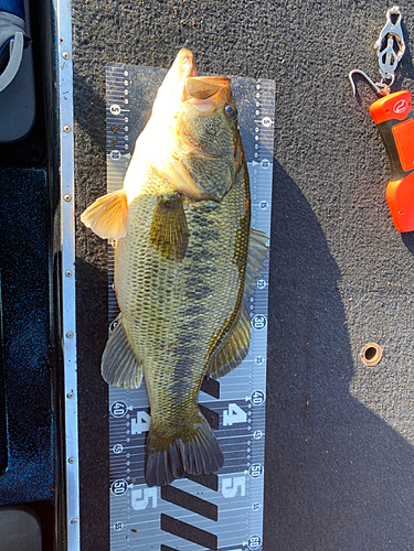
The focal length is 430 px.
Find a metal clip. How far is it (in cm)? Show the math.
Location: (389, 50)
Opposite edges: (390, 85), (395, 6)
Apparent size = √((395 − 390)² + (85 − 6)²) = 79 px
True size ≈ 9.5 cm
Distance from the camera = focal length × true size / apparent size = 430 × 9.5 / 79 = 51.7 cm
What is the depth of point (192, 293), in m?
0.381
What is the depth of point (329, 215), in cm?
51.7
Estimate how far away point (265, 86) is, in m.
0.484
